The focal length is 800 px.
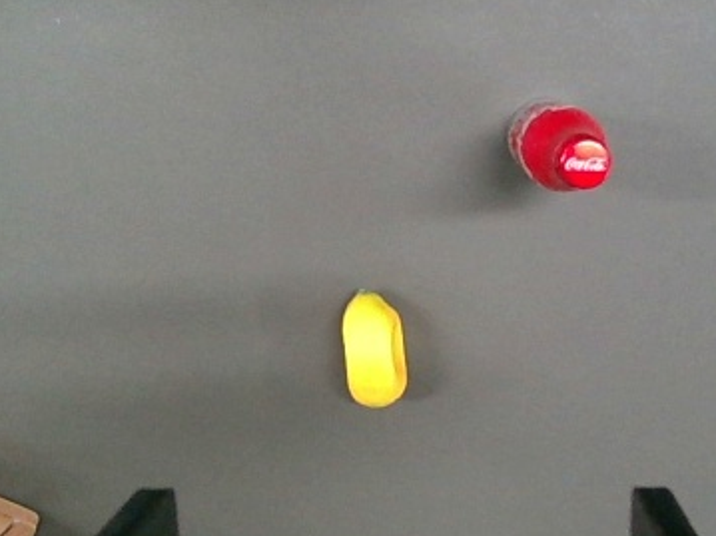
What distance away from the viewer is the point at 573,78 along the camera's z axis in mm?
547

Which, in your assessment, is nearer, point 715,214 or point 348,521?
point 715,214

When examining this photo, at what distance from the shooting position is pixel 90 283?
614 millimetres

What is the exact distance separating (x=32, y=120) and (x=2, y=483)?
0.286 m

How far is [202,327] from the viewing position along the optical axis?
24.28 inches

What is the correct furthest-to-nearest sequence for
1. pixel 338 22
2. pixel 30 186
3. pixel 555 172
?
pixel 30 186 > pixel 338 22 > pixel 555 172

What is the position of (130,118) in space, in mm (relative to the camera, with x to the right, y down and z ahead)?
(-160, -107, 580)

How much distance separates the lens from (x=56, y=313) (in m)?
0.623

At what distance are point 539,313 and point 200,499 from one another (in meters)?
0.312

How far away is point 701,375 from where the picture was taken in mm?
601

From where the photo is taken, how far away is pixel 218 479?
65.1 cm

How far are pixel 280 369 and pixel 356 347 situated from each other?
90mm

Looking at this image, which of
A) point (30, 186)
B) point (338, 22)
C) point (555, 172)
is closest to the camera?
point (555, 172)

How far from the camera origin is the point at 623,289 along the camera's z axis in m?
0.586

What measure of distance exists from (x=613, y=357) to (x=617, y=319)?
3.1 centimetres

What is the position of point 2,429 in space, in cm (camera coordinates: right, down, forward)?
(-27.0, 12.3, 65.2)

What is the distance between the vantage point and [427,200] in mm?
578

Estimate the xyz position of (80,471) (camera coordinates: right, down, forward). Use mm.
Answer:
(-214, 158, 656)

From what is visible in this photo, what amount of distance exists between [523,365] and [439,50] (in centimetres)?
24.7

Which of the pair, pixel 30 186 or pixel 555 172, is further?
pixel 30 186

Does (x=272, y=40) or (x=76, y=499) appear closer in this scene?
(x=272, y=40)

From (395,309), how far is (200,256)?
150 mm

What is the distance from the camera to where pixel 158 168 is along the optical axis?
1.927ft
